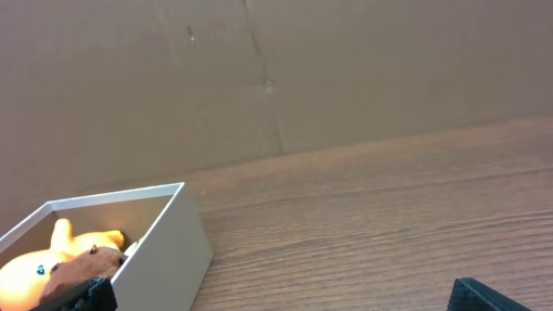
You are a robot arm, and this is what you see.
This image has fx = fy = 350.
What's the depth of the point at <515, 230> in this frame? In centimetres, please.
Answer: 34.4 cm
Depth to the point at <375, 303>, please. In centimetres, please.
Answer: 30.3 cm
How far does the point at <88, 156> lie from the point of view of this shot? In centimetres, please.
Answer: 69.2 cm
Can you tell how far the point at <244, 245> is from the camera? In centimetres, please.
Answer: 42.3 cm
